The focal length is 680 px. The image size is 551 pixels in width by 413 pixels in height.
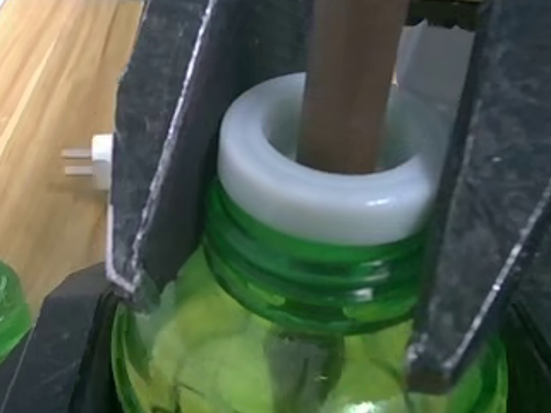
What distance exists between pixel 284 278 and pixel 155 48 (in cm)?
2.5

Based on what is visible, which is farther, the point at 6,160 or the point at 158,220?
the point at 6,160

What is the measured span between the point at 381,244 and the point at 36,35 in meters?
0.474

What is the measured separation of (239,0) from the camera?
6.8cm

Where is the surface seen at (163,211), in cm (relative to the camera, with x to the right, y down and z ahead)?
(-1.1, 0.1, 6.7)

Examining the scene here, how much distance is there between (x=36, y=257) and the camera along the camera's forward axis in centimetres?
32.5

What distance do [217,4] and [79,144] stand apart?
1.128ft

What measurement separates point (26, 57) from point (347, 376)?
17.57 inches

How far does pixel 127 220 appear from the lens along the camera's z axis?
67 mm

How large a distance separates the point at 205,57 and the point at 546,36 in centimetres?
3.1

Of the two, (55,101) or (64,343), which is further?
(55,101)

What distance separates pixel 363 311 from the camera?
0.061 meters

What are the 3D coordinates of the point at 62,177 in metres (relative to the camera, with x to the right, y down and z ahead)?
(-0.118, -0.016, 0.368)

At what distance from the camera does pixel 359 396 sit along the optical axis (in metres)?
0.062

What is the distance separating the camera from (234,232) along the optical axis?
62 millimetres

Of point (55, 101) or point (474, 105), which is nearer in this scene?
point (474, 105)

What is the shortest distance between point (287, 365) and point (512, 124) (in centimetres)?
3.0

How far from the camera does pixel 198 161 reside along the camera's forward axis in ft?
0.217

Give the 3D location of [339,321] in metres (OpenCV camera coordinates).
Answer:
(0.006, 0.010, 0.061)

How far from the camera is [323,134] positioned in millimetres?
61

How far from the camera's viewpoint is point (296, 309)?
0.061 meters
